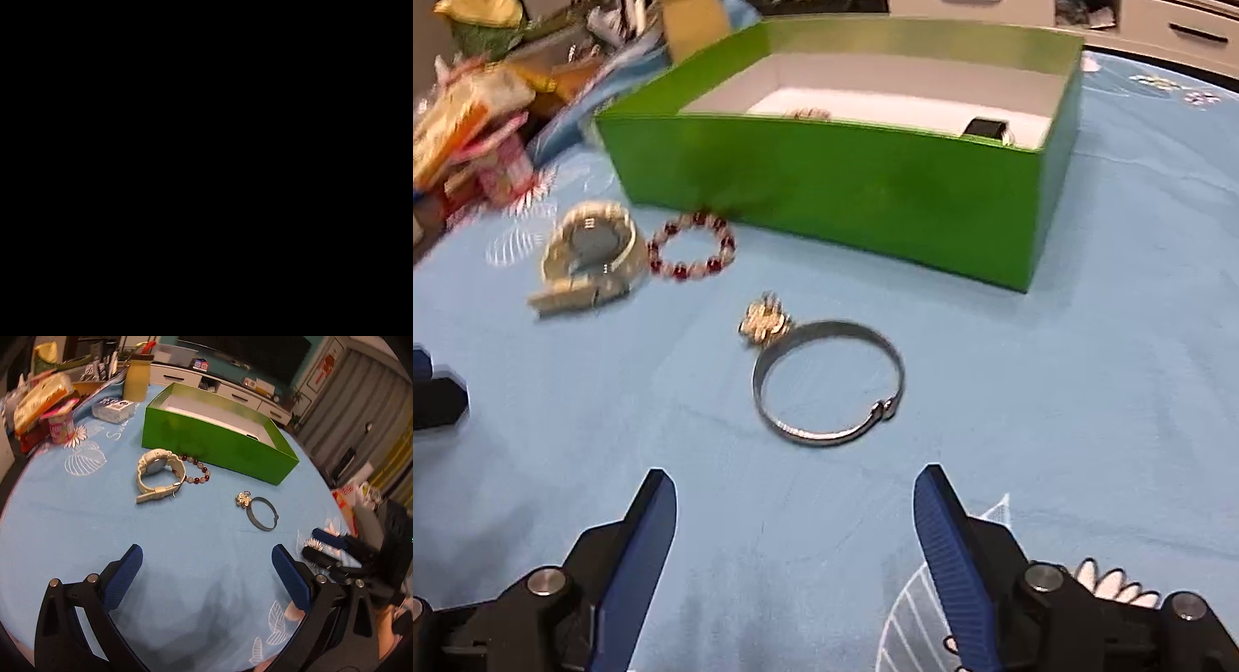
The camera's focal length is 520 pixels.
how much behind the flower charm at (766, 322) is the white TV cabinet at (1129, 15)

1067 millimetres

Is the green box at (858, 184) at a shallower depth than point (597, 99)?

yep

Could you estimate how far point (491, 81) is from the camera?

359 millimetres

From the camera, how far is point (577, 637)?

63 millimetres

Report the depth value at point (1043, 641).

63 millimetres

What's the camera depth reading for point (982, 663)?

66 millimetres

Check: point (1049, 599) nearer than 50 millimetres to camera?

nope

